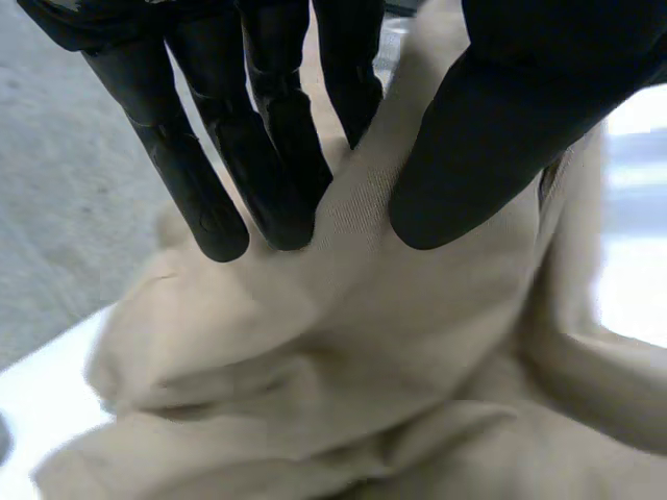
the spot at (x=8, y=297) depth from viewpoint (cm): 59.9
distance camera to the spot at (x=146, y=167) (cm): 72.3
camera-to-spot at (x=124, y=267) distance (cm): 70.2
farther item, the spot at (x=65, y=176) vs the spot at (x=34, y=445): spot at (x=65, y=176)
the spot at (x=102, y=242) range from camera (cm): 67.9
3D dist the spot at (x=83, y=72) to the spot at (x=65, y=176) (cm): 17.3
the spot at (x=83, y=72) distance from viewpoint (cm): 65.4
